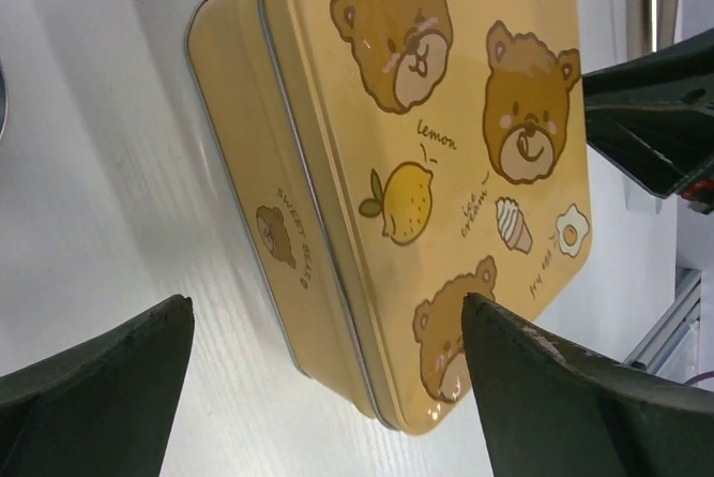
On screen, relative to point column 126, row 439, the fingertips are higher.
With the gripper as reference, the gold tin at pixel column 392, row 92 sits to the right.
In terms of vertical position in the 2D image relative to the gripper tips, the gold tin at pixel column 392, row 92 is further up.
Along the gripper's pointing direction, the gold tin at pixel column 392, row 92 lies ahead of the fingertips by 5.8 cm.
